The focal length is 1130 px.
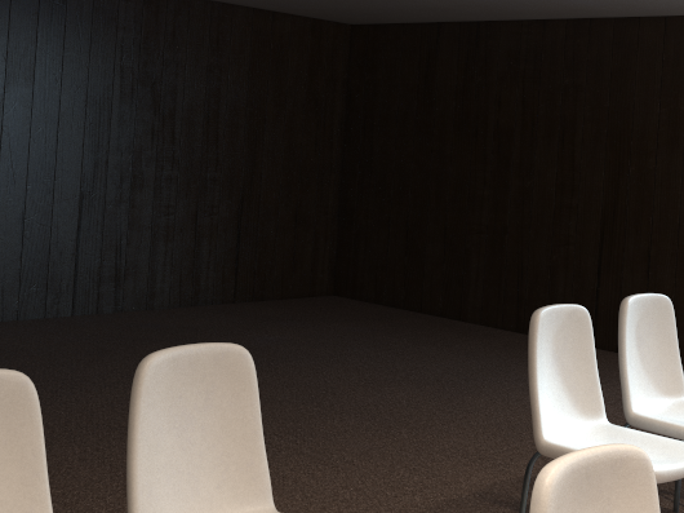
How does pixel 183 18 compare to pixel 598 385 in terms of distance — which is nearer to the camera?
pixel 598 385

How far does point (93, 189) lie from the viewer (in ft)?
27.9

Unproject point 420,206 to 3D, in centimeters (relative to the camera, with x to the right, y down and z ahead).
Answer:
(66, -43, 959)

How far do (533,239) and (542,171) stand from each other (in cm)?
54

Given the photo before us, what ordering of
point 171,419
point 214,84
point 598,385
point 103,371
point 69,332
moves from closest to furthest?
point 171,419 → point 598,385 → point 103,371 → point 69,332 → point 214,84

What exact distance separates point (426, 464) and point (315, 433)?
2.20 feet

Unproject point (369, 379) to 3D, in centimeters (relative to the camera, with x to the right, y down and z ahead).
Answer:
(17, 73, 692)

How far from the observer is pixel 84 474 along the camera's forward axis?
15.8 ft

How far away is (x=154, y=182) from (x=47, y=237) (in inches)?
38.1

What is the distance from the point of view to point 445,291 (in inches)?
371

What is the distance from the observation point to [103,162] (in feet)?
28.0

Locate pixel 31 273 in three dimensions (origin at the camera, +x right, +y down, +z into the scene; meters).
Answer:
(-2.19, 0.10, 8.25)

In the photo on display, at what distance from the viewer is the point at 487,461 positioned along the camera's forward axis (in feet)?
17.3

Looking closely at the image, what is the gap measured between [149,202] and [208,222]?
1.99ft

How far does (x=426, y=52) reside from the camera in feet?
31.1

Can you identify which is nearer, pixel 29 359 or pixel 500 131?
pixel 29 359

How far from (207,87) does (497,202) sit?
251 cm

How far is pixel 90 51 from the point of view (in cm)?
833

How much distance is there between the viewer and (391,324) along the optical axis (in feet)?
29.3

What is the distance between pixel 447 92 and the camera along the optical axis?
9.34 metres

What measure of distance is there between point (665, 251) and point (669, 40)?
150 centimetres

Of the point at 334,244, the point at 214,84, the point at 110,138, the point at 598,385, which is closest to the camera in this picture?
the point at 598,385

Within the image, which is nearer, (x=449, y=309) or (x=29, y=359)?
(x=29, y=359)
